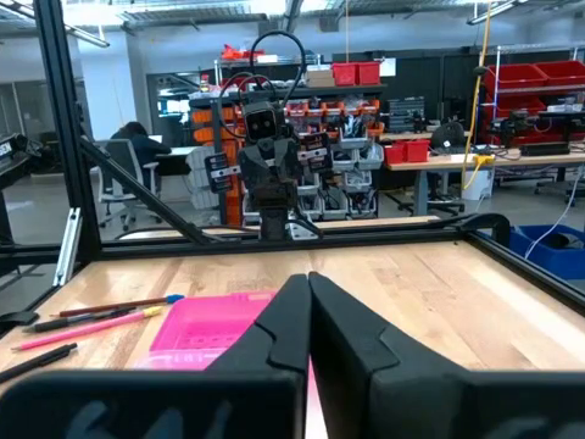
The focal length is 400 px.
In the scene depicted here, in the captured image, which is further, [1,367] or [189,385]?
[1,367]

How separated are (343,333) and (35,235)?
3471 millimetres

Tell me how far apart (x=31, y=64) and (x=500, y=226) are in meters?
5.067

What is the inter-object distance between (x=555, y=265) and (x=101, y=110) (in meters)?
4.687

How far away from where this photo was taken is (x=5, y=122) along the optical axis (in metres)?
4.293

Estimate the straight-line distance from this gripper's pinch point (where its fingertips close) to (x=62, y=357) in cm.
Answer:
44.1

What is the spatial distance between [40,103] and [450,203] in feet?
14.473

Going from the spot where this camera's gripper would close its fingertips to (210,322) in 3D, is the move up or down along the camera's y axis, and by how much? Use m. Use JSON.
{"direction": "down", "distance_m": 0.109}

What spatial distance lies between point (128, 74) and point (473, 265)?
4.824 meters

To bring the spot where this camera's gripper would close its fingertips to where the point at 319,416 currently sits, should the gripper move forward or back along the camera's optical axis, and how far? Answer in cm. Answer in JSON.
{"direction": "forward", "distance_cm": 23.0}

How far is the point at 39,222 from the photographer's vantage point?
3.168 meters

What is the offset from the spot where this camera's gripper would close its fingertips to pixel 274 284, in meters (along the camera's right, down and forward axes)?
(-0.032, 0.081, 0.498)

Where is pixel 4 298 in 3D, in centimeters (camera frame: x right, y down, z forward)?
(-181.6, 49.6, 236.2)

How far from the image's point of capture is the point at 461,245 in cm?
74.2

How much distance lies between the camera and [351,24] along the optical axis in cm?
446.0

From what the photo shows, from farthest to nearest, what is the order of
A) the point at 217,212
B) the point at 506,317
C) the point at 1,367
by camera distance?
1. the point at 217,212
2. the point at 506,317
3. the point at 1,367

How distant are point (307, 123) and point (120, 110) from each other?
3334 mm

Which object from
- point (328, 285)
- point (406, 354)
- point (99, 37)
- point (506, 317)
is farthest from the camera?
point (99, 37)

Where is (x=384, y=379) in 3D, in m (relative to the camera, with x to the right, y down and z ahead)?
(0.013, 0.022, 0.056)

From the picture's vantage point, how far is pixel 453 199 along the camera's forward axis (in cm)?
370.3

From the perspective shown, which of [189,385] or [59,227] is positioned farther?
[59,227]

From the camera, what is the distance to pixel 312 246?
29.83 inches

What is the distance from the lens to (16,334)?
1.576 ft

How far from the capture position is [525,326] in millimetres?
474

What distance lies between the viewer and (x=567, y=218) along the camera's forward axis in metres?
3.138

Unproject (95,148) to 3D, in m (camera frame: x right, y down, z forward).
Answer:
(-0.354, -0.128, 0.687)

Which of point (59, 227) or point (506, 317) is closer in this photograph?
point (506, 317)
